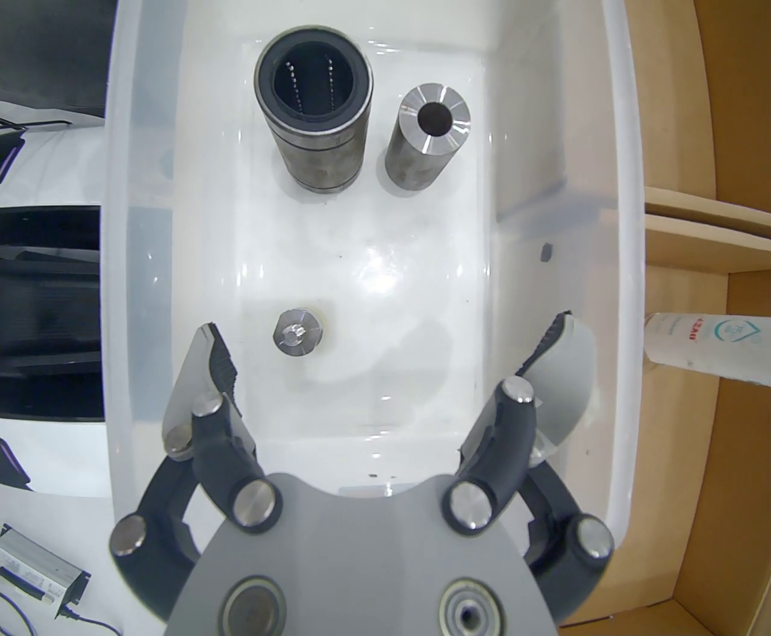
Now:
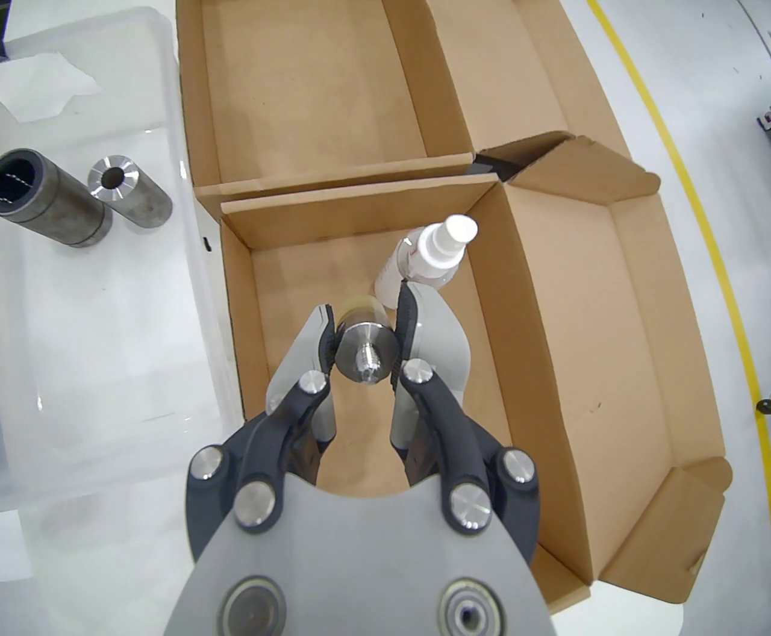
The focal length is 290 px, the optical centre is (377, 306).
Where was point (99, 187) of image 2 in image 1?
[414, 127]
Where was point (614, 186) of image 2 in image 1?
out of view
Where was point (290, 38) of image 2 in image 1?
out of view
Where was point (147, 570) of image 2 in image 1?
hidden
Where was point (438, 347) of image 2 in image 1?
moved
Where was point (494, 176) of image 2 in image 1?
out of view
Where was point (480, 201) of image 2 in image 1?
out of view
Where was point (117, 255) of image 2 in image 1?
[361, 215]
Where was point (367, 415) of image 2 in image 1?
hidden
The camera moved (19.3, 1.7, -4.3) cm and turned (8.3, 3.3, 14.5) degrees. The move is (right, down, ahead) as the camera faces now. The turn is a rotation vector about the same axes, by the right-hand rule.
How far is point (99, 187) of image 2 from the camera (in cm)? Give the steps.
Same point in image 1: (414, 127)
Lens distortion: too large to triangulate
Depth by eye ≈ 19.9 cm
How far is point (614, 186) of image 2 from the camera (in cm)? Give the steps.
Same point in image 1: out of view, so can't triangulate
Depth by eye ≈ 28.0 cm
